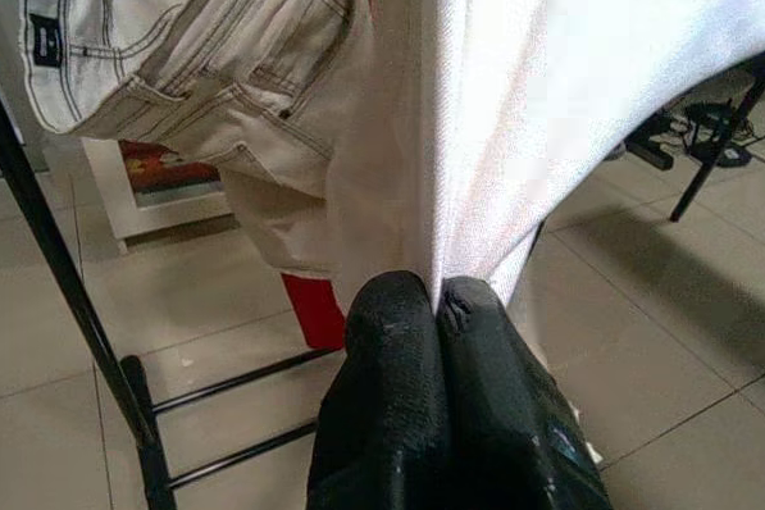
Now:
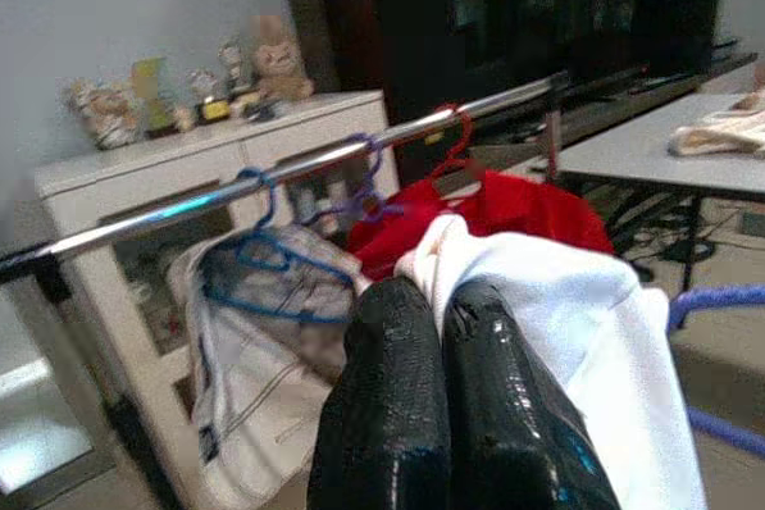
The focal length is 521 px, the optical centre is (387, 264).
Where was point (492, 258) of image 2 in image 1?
moved
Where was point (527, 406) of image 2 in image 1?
on the gripper
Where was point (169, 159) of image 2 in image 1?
out of view
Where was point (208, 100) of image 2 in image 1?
out of view
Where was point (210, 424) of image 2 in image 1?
[53, 26]
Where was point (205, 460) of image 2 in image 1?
[34, 67]
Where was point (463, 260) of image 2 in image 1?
moved
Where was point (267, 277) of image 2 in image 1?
out of view
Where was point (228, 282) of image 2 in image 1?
out of view
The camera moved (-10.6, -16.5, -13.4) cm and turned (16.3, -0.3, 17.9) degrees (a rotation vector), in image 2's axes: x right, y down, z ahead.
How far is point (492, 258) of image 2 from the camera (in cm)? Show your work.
In image 1: it moved, so can't triangulate
Depth ≈ 10.0 cm
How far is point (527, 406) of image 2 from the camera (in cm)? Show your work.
In image 1: it moves with the camera, so can't triangulate
Depth ≈ 6.4 cm
